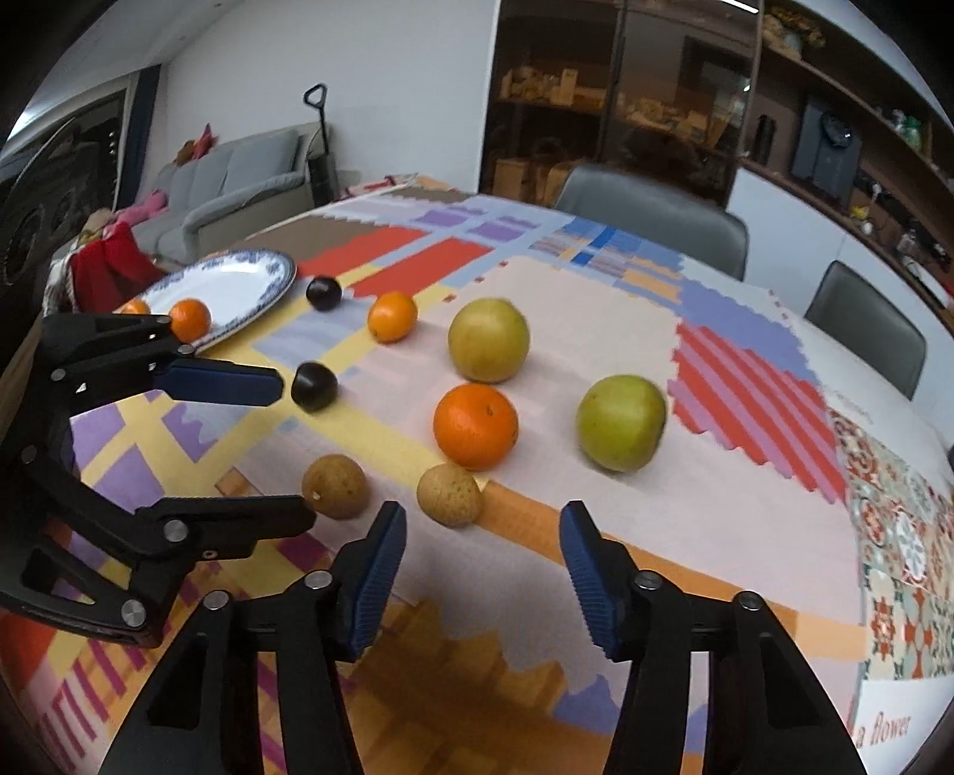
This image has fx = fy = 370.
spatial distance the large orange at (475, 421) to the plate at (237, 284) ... 30.7 centimeters.
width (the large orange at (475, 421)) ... 3.9 centimeters.
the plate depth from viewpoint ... 29.2 centimeters.
